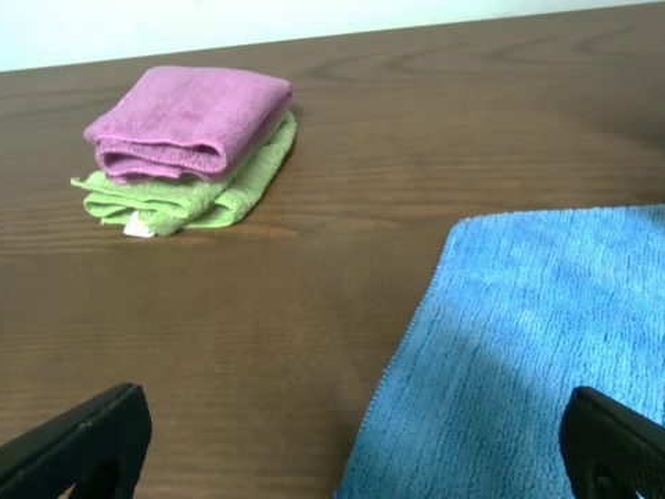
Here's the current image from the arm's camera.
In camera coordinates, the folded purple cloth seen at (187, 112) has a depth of 318 mm.
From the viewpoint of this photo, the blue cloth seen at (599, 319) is 243 mm away.
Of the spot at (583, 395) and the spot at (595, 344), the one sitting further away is the spot at (595, 344).
